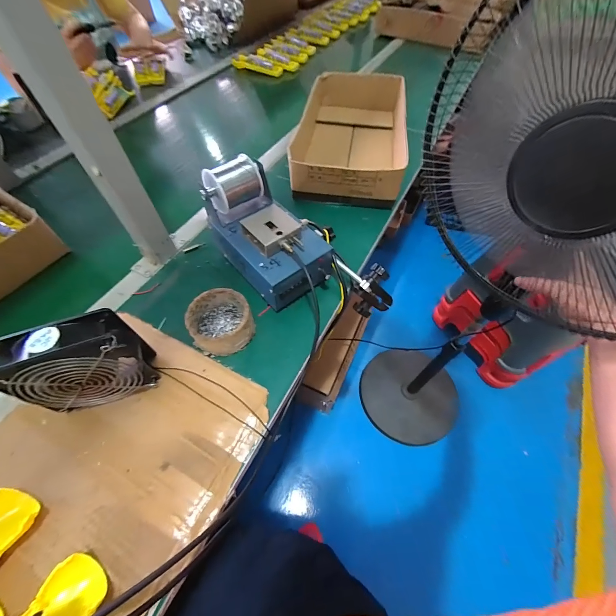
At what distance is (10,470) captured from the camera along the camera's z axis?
321mm

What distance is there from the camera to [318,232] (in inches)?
18.41

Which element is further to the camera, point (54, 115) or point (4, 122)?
point (4, 122)

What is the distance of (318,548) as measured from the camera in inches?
18.83

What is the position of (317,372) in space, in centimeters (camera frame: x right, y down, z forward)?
(2.9, 18.8, 86.1)

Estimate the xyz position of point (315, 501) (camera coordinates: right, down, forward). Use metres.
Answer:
(0.025, 0.619, 0.941)

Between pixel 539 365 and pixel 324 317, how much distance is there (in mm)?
895

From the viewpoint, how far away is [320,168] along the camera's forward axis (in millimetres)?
533

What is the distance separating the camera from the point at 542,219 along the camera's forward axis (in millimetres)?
326

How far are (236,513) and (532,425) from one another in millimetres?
1000

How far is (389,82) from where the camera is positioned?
742 mm

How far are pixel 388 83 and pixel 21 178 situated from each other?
872 millimetres

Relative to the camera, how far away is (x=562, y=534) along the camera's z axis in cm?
85.8

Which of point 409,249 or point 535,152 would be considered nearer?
point 535,152

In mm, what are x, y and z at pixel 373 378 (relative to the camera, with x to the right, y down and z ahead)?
(250, 269, 1116)

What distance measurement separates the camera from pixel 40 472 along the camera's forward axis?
32.3 centimetres

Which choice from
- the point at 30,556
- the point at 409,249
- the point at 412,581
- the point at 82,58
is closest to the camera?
the point at 30,556

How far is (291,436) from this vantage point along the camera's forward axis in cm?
97.8

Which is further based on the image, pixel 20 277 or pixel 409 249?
pixel 409 249

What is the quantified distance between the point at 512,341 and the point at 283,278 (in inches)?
35.73

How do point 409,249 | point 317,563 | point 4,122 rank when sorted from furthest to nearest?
point 409,249 → point 4,122 → point 317,563

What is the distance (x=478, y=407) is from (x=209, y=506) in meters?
1.064

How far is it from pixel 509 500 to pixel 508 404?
11.66 inches
